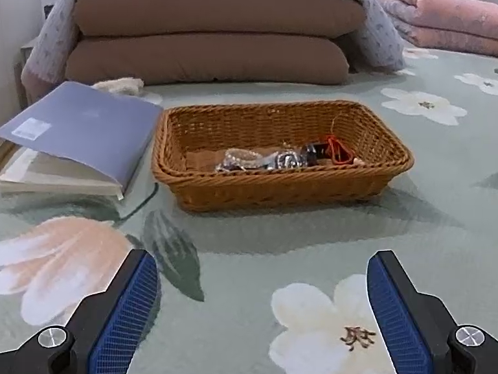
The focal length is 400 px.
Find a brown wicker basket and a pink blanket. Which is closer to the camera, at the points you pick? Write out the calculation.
Brown wicker basket: pixel (192, 137), depth: about 54.3 cm
Pink blanket: pixel (415, 5), depth: about 140.6 cm
Compare the depths: 54.3 < 140.6
Closer: brown wicker basket
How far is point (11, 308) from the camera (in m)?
0.280
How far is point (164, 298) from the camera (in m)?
0.319
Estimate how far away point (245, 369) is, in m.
0.262
